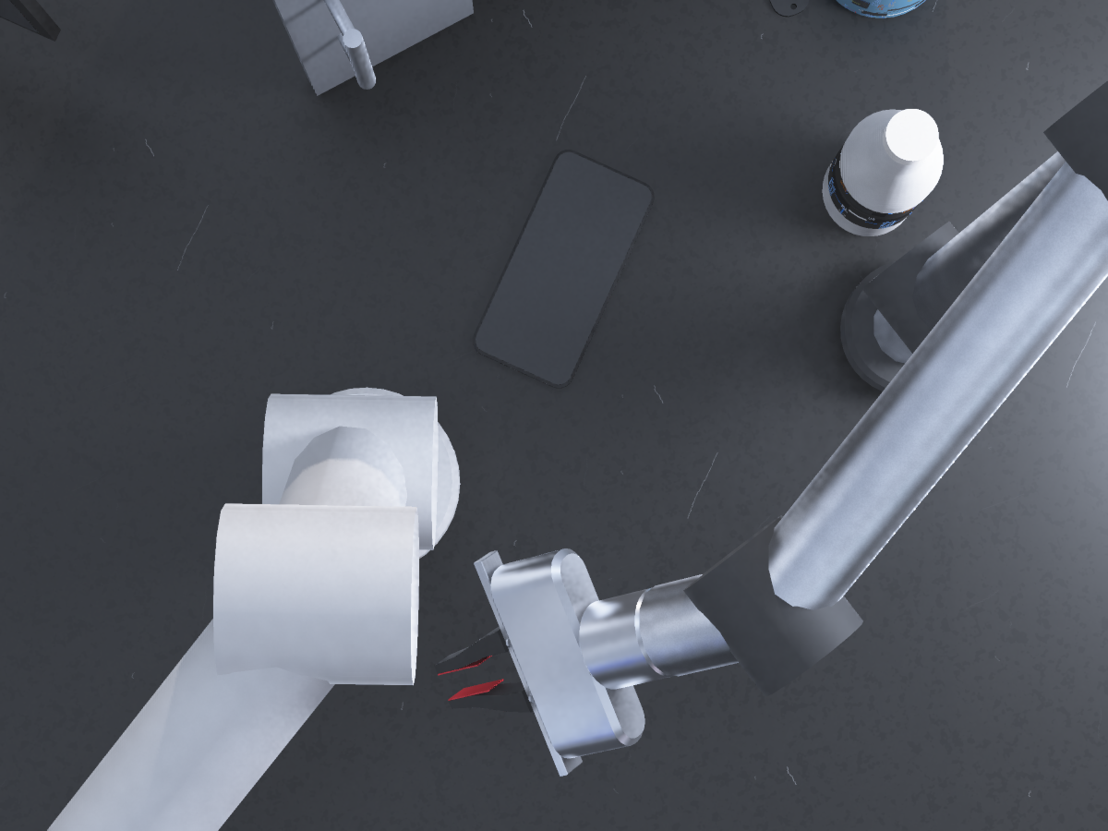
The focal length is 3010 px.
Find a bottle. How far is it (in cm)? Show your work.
Pixel: (883, 171)
Opposite edges: (848, 137), (919, 202)
Apparent size = sqrt((919 - 848)^2 + (202 - 137)^2) = 96 px
True size ≈ 5.8 cm
Distance = focal length * true size / apparent size = 3010 * 5.8 / 96 = 181.9 cm
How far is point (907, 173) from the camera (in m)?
1.762
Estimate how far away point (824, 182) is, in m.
1.931
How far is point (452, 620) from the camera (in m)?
1.929
